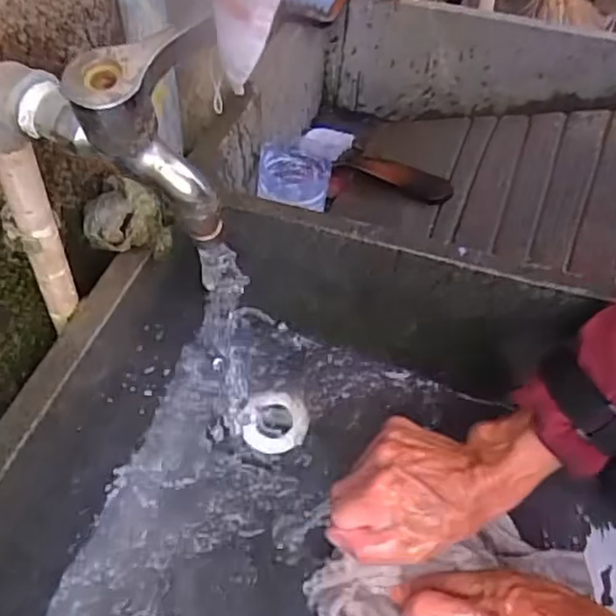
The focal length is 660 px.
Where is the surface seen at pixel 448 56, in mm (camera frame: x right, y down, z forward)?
(164, -293, 758)

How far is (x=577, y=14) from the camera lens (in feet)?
6.104

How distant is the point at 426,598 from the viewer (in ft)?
1.431

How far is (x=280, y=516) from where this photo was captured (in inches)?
20.19

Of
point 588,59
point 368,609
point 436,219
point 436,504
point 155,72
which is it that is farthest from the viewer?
point 588,59

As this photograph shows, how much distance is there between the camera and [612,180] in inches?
23.79

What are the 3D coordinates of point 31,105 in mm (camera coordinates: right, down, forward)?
(-119, -88, 283)

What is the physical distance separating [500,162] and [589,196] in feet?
0.354

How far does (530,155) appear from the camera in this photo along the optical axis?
0.674 meters

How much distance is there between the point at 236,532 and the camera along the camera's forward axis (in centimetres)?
50.4

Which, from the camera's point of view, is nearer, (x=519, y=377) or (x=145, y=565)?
(x=145, y=565)

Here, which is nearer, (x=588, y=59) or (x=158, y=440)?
(x=158, y=440)

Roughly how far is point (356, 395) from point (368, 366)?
0.029 metres

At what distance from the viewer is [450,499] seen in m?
0.423

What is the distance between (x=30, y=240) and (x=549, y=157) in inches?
19.98

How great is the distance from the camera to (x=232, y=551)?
0.495 m

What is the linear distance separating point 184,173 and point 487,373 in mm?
387

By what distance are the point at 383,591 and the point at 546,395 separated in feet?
0.603

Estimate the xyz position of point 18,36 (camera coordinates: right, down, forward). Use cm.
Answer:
(-15.0, -14.1, 33.9)

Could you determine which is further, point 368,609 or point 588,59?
point 588,59

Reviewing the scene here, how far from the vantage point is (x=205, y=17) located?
469 millimetres

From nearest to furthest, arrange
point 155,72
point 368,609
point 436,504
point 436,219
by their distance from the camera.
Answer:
1. point 155,72
2. point 436,504
3. point 368,609
4. point 436,219

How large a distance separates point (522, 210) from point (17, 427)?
1.521 feet
